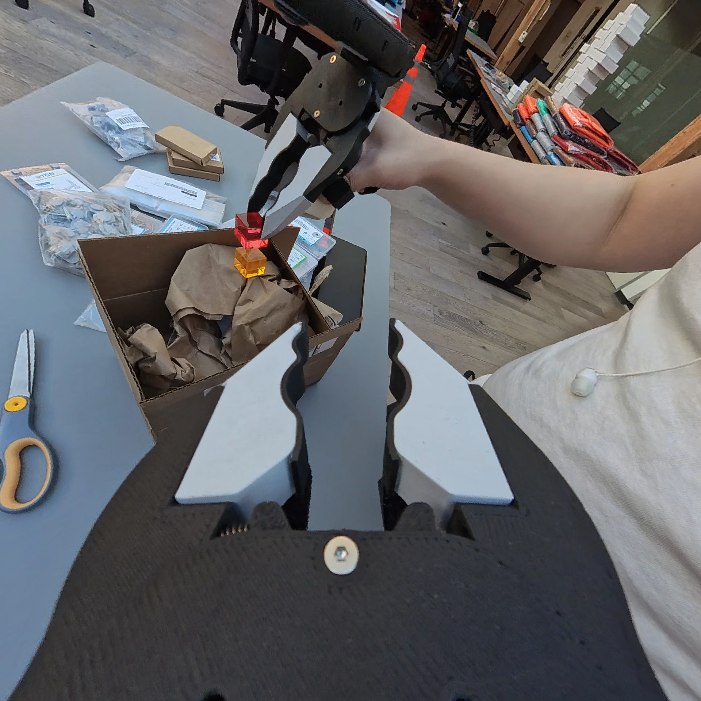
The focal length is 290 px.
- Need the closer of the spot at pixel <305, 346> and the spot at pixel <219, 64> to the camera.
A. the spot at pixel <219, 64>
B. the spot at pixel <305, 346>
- B
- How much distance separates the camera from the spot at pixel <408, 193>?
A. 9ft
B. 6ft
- A
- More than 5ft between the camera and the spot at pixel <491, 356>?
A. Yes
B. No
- A
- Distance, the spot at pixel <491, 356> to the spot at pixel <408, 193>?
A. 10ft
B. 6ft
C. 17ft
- B
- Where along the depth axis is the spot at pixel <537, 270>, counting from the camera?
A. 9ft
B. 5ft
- A
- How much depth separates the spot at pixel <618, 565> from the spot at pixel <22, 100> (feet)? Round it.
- 1ft
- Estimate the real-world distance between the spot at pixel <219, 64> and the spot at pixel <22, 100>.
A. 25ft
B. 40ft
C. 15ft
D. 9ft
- D
